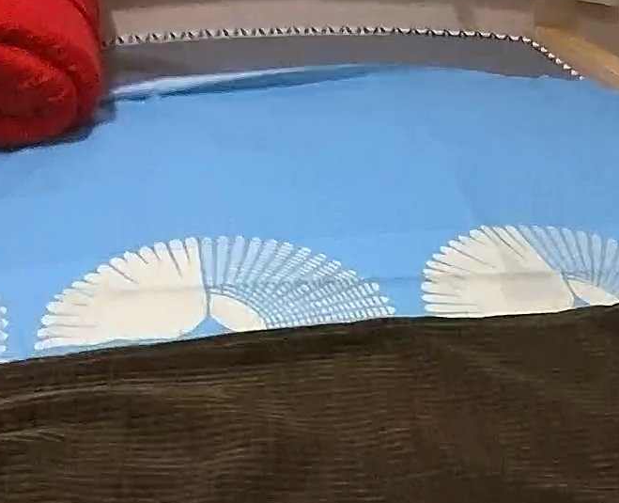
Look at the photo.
Find the bed. Give the pixel, then the depth in cm. 398,164, 81.1 centimetres
